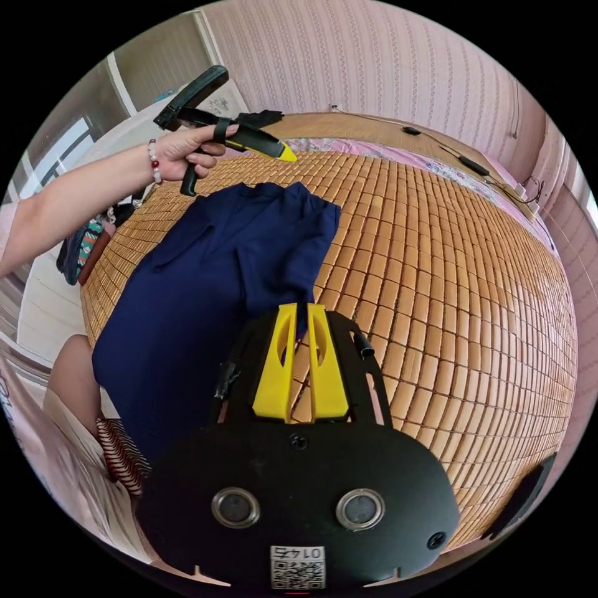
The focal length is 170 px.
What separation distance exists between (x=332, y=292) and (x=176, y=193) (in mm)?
674

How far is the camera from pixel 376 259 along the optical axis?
22.8cm

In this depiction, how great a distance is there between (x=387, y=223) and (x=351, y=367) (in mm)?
276

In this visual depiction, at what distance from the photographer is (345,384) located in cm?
6.7

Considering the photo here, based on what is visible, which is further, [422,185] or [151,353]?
[422,185]

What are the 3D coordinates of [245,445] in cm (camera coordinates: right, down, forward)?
(-1.7, 4.3, 4.2)

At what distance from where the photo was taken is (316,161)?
0.385 metres

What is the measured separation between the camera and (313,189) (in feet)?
1.054

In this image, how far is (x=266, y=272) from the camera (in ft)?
0.803

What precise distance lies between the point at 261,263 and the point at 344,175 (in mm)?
300

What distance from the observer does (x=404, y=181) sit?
308 millimetres

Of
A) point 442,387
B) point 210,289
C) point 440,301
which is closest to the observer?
point 442,387

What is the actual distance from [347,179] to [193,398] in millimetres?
495

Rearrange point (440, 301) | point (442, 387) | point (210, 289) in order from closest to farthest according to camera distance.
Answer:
point (442, 387)
point (440, 301)
point (210, 289)

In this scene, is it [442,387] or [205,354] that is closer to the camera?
[442,387]

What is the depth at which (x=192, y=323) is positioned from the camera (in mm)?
228

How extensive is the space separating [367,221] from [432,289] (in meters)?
0.152

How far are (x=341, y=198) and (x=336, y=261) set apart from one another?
156 millimetres

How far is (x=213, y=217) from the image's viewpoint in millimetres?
323

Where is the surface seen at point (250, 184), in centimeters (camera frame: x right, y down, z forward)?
(-12.8, -31.0, 38.1)

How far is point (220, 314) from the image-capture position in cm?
22.9

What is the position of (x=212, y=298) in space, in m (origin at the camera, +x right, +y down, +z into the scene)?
(-0.131, -0.008, 0.241)
